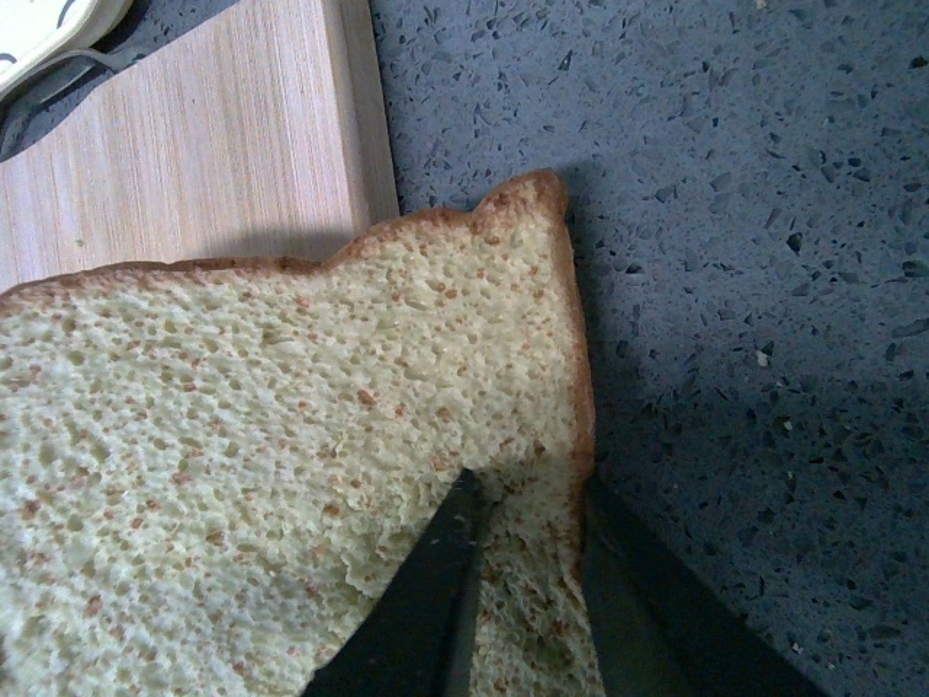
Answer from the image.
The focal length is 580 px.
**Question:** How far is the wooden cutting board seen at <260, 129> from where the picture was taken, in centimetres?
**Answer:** 12.5

